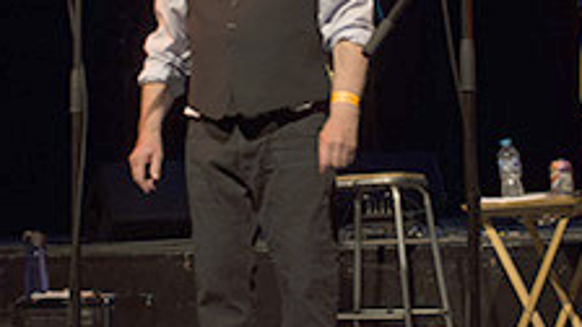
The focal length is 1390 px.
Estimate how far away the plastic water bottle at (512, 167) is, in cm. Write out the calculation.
Edge pixels: (506, 137), (514, 197)
Physical size ≈ 22.2 cm
Size in pixels = sqrt((514 - 506)^2 + (197 - 137)^2) = 61 px
Distance from the camera = focal length * physical size / size in pixels = 1390 * 22.2 / 61 = 505.9 cm
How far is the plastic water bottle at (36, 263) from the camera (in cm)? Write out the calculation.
Edge pixels: (34, 230), (35, 295)
Physical size ≈ 23.5 cm
Size in pixels = sqrt((35 - 34)^2 + (295 - 230)^2) = 65 px
Distance from the camera = focal length * physical size / size in pixels = 1390 * 23.5 / 65 = 502.5 cm
